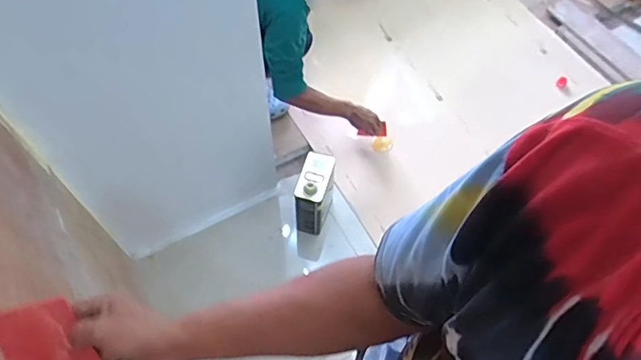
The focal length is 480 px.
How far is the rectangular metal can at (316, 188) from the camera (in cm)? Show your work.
Edges: (323, 154), (304, 233)
Real size ≈ 26.4 cm
Size in pixels = √((323 − 304)² + (233 − 154)²) = 81 px
Distance = focal length × real size / size in pixels = 480 × 26.4 / 81 = 156.4 cm
